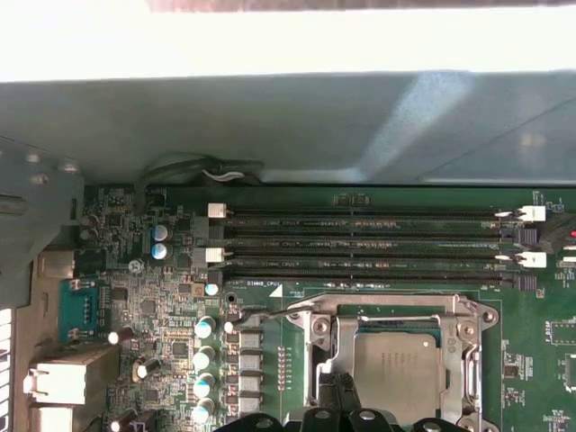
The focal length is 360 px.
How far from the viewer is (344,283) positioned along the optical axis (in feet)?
0.573

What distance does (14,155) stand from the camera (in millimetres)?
111

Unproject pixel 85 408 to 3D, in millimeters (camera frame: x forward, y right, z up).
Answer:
(163, -94, -87)

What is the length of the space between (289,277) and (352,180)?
5.7cm

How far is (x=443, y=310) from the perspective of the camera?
0.171 meters

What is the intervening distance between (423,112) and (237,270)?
12.3 centimetres

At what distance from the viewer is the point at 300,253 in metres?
0.176

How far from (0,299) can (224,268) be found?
0.091 meters

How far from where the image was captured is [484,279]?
0.170 m

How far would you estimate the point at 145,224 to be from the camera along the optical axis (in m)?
0.182

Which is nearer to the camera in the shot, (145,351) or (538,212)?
(538,212)

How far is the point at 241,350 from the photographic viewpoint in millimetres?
175

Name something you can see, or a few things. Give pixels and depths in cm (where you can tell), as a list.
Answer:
- thin wire lever (270,310)
- silver cpu cover (343,346): 16.6 cm

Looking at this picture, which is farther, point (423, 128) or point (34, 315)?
point (34, 315)

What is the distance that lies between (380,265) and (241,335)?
0.075 m

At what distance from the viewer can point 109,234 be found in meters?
0.183

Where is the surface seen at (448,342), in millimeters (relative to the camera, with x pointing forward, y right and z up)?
(165, 75, -57)

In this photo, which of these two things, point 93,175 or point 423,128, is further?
point 93,175
